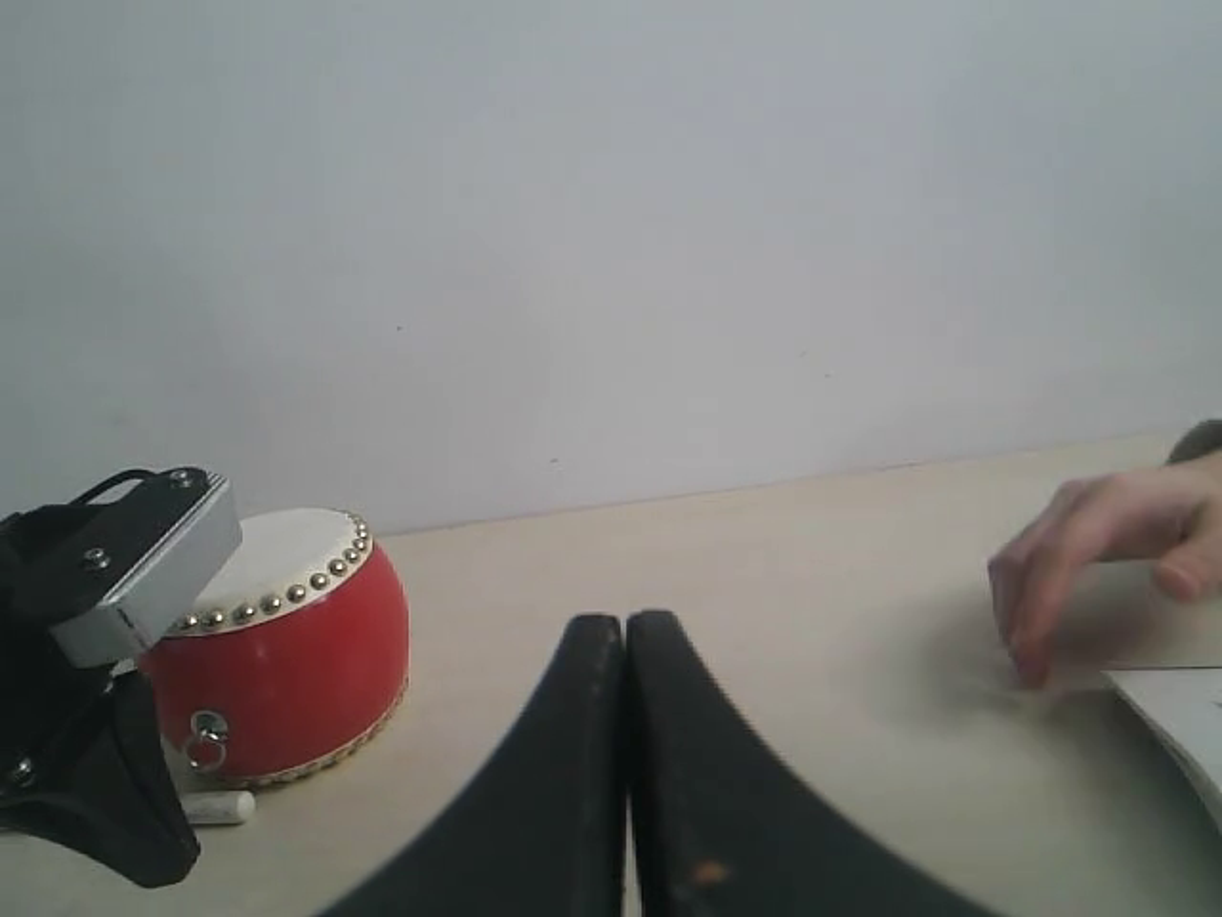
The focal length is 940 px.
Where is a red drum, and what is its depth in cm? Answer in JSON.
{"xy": [281, 673], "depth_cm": 45.8}
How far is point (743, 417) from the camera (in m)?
0.680
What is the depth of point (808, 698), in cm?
47.5
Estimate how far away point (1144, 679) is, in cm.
45.0
